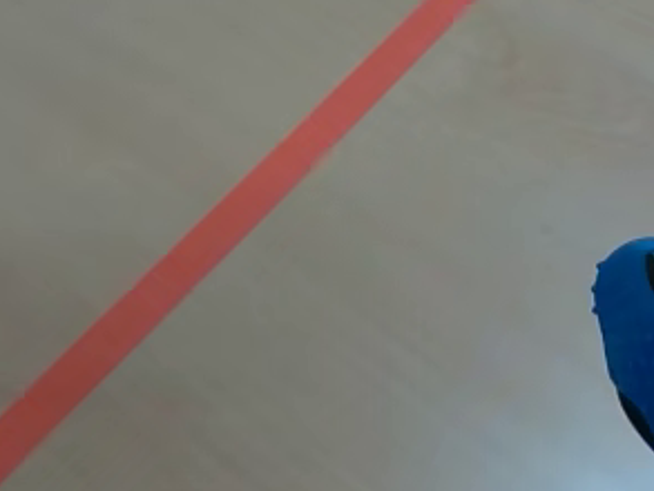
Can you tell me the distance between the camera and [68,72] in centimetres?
41.6

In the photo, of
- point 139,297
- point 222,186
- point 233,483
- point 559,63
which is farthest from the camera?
point 559,63

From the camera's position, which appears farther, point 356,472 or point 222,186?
point 222,186

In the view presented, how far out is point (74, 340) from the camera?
33.9 centimetres

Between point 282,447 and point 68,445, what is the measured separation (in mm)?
78

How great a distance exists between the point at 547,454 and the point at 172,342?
0.14 metres

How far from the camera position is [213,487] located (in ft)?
1.01

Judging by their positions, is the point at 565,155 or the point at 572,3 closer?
the point at 565,155

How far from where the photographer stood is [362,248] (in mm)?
357

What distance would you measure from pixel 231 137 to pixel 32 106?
0.317 feet

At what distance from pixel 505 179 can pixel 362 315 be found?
0.292 ft

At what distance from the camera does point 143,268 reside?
355 millimetres

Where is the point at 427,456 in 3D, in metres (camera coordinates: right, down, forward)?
(0.036, 0.075, 0.310)

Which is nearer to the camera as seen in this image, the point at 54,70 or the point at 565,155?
the point at 565,155

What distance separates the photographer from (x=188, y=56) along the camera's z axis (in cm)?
41.8

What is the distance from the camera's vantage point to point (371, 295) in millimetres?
345

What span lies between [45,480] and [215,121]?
17.2 centimetres

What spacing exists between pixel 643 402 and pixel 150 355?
254 mm

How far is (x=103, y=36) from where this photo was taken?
1.401 feet

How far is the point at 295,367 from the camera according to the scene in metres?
0.33

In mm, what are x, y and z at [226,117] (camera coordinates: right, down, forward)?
(-46, -58, 397)

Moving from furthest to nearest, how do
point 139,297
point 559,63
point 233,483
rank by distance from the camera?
point 559,63
point 139,297
point 233,483

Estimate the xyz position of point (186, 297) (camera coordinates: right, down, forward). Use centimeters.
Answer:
(-5.6, 2.1, 34.7)
